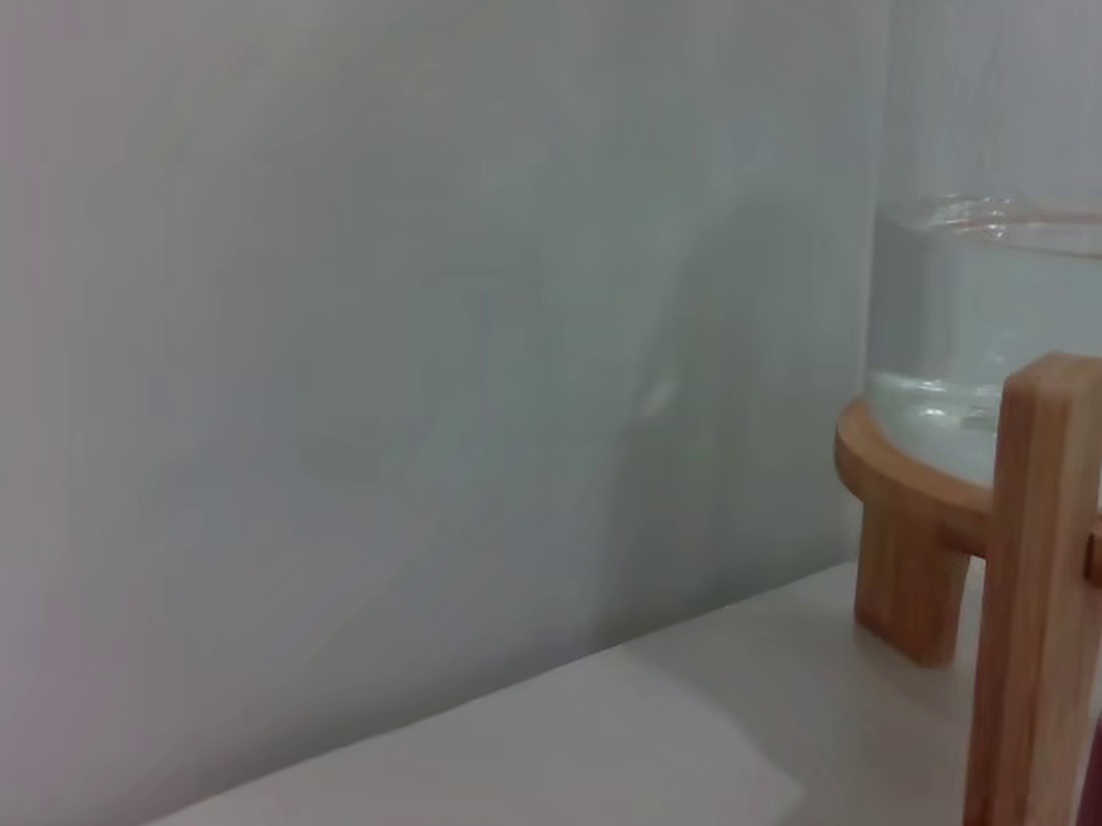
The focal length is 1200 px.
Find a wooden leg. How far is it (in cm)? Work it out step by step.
Position in the image: (909, 592)
Endpoints: (858, 575), (961, 592)
Size in pixels = sqrt((961 - 858)^2 + (592 - 575)^2) = 104 px
True size ≈ 3.8 cm
Depth = focal length * true size / size in pixels = 1200 * 3.8 / 104 = 43.8 cm
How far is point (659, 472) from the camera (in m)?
0.432
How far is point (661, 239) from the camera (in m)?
0.406
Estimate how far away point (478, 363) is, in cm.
37.2
